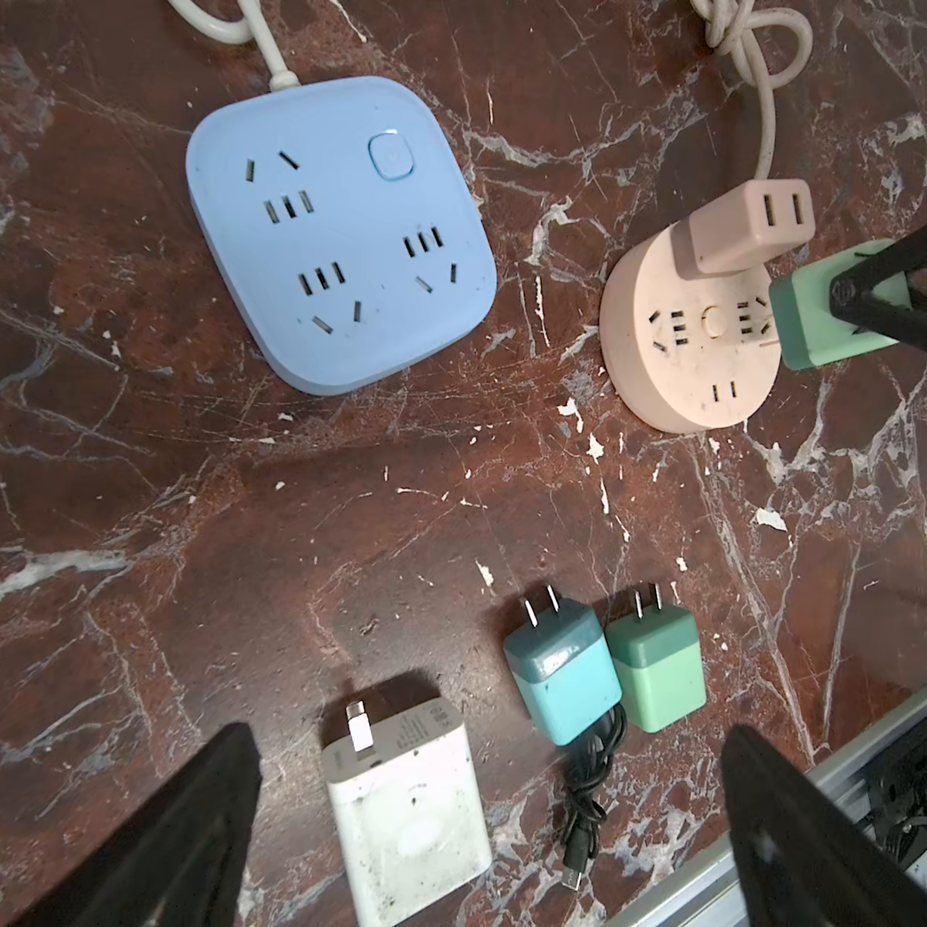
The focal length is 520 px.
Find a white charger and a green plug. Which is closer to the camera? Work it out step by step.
White charger: at (400, 770), depth: about 19.4 cm
Green plug: at (652, 642), depth: about 24.8 cm
Comparison: 19.4 < 24.8
Answer: white charger
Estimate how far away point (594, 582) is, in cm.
26.8
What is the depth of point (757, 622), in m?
0.313
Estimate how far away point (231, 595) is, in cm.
20.1
